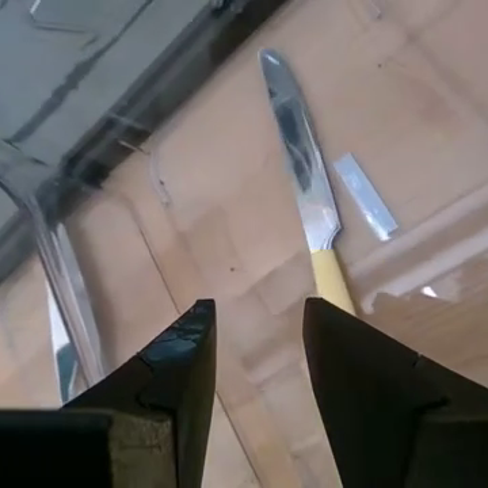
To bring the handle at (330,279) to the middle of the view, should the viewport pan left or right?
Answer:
right
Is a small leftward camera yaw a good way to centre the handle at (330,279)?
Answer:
no
